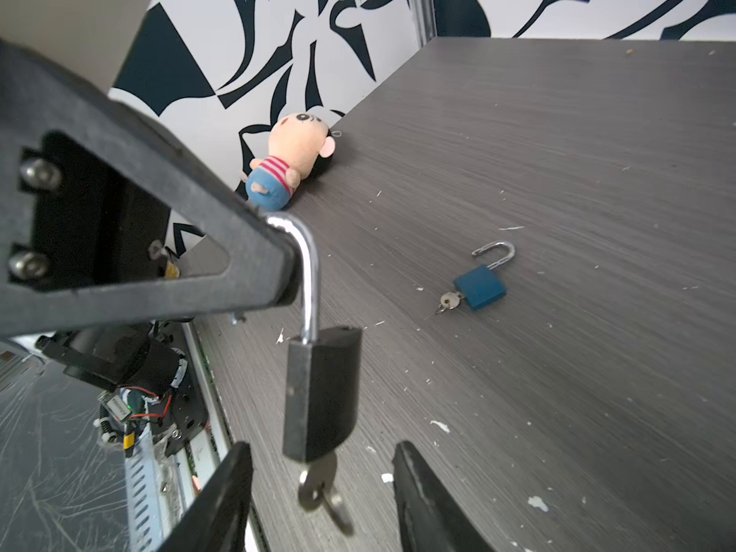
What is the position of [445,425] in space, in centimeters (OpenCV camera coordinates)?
(6.4, 12.0, 27.5)

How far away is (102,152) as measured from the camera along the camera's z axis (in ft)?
0.21

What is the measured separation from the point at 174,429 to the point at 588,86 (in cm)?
66.2

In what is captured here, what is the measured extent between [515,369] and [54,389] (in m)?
0.68

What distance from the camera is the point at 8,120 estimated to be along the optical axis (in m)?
0.06

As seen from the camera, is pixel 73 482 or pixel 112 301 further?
pixel 73 482

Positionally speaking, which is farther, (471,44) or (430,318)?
(471,44)

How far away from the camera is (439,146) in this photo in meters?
0.49

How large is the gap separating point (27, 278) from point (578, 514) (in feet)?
1.02

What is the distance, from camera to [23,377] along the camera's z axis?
1.629 ft

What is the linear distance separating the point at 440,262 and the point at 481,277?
0.05 m

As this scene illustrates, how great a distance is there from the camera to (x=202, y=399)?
1.181ft

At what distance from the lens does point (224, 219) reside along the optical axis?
72 mm

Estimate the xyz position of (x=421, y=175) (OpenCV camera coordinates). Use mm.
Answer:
(73, -136, 465)

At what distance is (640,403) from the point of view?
0.25 metres

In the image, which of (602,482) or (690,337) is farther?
(690,337)

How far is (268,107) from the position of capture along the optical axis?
1.990 feet

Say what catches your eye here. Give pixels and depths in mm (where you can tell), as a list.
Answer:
- key (317, 486)
- black padlock (320, 392)
- open blue padlock (480, 286): 324 mm
